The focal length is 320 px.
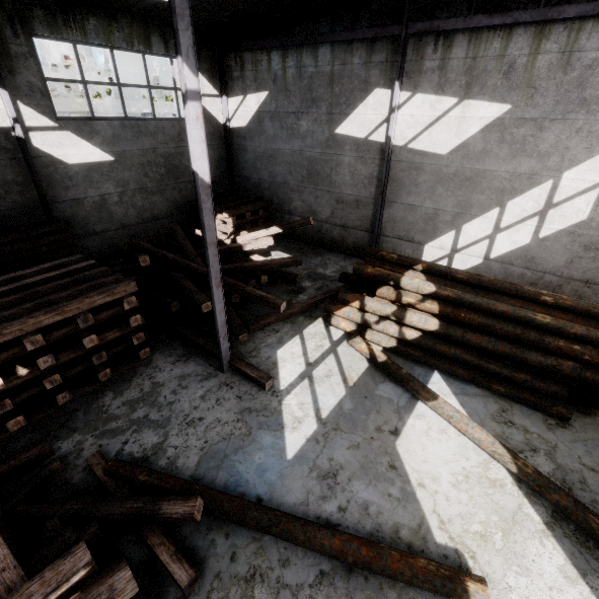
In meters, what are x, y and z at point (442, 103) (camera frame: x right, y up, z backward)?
(4.25, 5.81, -9.56)

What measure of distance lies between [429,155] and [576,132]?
3.63m

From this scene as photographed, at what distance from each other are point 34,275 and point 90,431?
12.5 feet

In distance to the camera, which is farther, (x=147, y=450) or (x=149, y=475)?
(x=147, y=450)

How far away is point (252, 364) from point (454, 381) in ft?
15.3

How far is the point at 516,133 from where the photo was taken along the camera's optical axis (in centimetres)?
879

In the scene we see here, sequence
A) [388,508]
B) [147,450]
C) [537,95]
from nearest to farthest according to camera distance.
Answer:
1. [388,508]
2. [147,450]
3. [537,95]

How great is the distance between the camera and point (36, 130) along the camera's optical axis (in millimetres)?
9702

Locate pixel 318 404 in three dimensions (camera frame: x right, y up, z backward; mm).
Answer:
(401, -2172, -6674)

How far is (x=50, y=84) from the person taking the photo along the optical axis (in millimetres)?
56610

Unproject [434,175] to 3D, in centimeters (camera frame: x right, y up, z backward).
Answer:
(438, 401, -1045)

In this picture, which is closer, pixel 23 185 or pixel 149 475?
pixel 149 475

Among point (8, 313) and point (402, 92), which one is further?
point (402, 92)

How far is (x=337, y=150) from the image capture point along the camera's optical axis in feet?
39.7

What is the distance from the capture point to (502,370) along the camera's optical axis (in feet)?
22.3

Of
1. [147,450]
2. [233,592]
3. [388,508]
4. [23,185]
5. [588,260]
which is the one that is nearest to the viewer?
[233,592]

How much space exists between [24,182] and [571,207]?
51.5 feet

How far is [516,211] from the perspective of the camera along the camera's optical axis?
949cm

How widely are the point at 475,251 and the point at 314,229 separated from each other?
6.43 m

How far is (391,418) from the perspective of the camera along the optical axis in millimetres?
6402

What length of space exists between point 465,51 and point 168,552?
12653 mm

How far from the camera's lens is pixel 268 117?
43.8ft

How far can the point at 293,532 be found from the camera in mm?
4376
